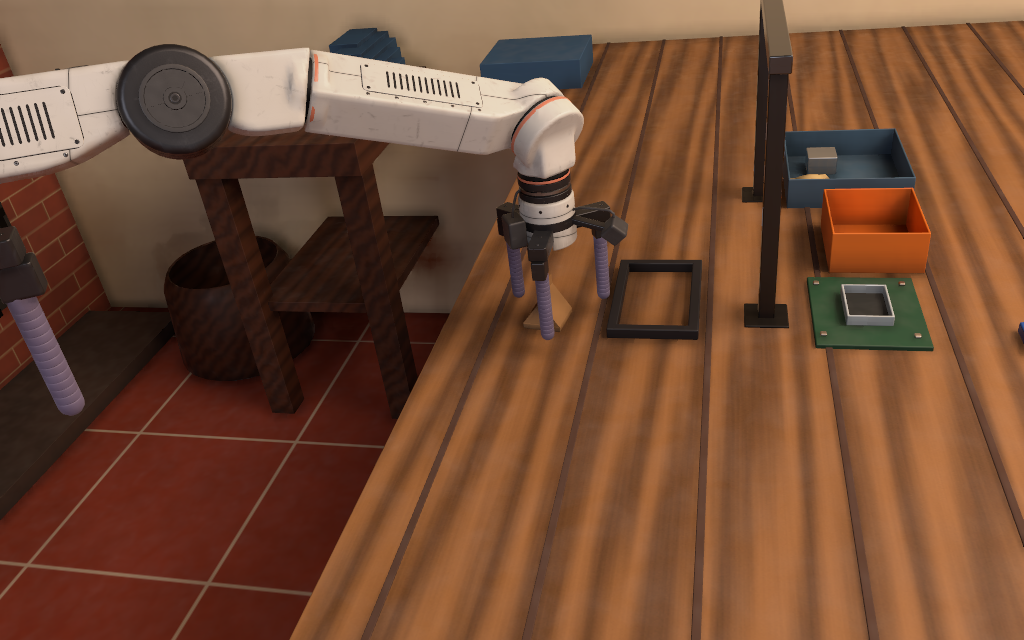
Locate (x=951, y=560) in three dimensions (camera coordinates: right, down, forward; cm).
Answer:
(38.3, 21.0, 75.8)

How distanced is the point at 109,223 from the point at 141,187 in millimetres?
214

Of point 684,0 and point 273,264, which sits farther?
point 273,264

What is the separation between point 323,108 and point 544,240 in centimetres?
29.2

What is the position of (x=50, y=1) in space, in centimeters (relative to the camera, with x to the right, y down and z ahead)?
(-132.3, -91.3, 249.5)

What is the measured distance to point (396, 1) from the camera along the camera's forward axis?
90.00 inches

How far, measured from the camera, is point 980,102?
1.62m

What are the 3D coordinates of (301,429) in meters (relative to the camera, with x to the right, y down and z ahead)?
(-0.576, 0.300, 2.382)

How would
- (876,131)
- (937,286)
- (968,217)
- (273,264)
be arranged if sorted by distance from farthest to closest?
(273,264), (876,131), (968,217), (937,286)

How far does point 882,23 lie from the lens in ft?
6.80

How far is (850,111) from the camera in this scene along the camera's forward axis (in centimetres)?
165.7

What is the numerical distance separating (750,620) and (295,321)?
2.13 metres

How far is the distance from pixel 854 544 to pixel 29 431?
233.8 cm

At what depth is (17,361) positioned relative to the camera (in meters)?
2.69

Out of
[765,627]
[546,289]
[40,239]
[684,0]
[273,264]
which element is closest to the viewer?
[765,627]

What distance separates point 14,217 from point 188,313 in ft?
2.22

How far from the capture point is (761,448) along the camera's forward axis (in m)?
0.90

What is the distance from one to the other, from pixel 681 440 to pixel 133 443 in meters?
1.94

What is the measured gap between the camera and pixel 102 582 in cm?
198.6

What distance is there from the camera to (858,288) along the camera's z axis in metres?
1.11

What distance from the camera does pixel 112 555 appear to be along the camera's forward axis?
2.06 metres

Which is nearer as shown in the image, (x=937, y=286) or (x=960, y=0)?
(x=937, y=286)

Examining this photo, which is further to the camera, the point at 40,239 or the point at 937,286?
the point at 40,239
